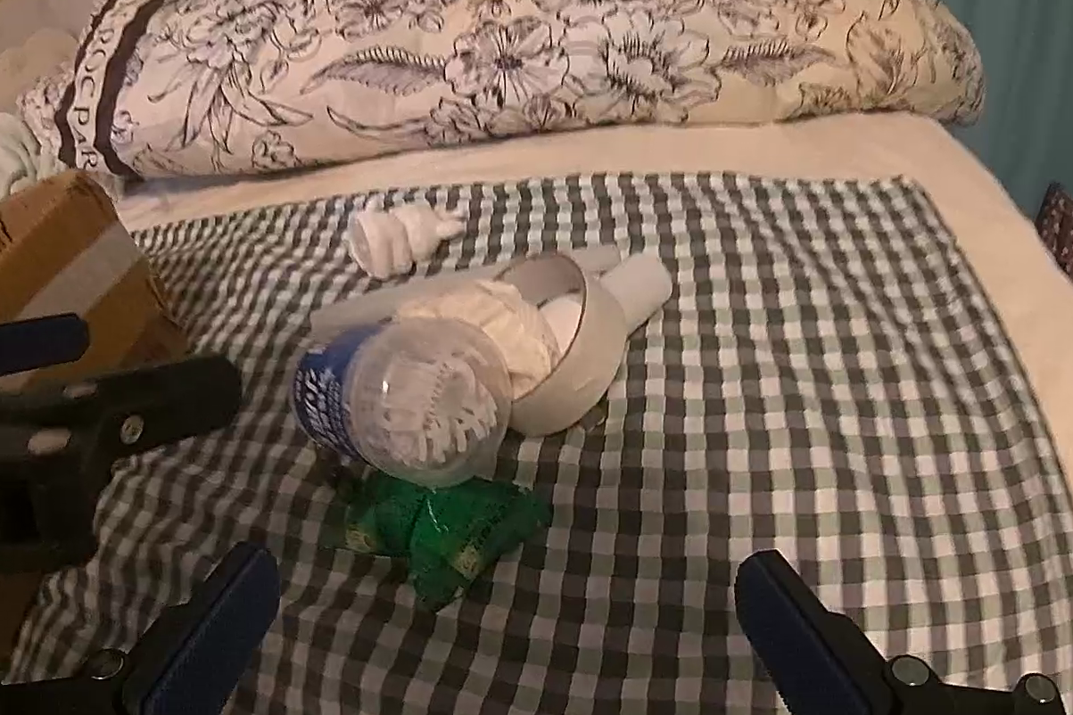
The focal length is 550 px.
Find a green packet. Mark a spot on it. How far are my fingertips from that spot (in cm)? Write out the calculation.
Where the fingertips would meet: pixel (513, 543), depth ≈ 12.9 cm
Green packet: pixel (448, 534), depth ≈ 20.0 cm
Forward = object depth - fingertip depth = 20.0 - 12.9 = 7.1 cm
Right of the fingertips ≈ -2.4 cm
Down from the fingertips ≈ 1.7 cm
Straight-line distance = sqrt(forward^2 + right^2 + down^2) = sqrt(7.1^2 + (-2.4)^2 + 1.7^2) = 7.7 cm
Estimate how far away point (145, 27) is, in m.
0.424
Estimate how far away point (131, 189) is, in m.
0.609
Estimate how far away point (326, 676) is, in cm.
18.9
